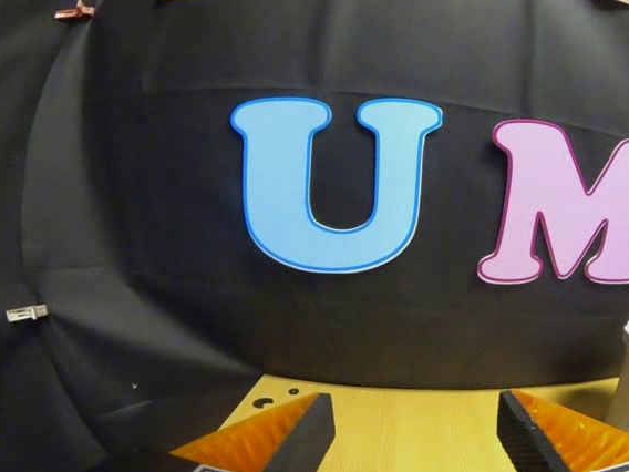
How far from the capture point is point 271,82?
0.51 metres

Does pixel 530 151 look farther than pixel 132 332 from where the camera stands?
No

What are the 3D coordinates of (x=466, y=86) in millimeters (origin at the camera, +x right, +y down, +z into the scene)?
(217, -263, 460)

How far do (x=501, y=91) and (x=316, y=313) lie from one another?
20.66 inches

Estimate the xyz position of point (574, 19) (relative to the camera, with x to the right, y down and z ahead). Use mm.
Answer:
(402, -439, 375)

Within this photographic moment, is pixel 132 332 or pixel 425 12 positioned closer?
pixel 425 12

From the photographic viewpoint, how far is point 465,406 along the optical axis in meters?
0.59

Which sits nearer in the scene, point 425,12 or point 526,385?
point 425,12

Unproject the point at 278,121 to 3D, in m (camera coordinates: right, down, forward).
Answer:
(-0.063, -0.197, 0.522)

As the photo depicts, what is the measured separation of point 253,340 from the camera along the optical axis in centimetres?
66.6

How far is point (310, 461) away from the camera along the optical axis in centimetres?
10.9

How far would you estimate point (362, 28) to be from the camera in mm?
463

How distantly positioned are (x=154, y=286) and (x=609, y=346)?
3.139 ft

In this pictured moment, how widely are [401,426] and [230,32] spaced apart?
84.1 cm

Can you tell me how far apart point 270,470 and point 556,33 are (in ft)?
2.24

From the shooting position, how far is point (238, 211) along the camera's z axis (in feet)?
1.90

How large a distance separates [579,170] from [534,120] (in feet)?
0.41

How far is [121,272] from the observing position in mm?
650

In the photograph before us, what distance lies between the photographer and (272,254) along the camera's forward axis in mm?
582

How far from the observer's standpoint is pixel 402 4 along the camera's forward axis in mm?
440

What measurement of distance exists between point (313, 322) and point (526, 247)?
404mm
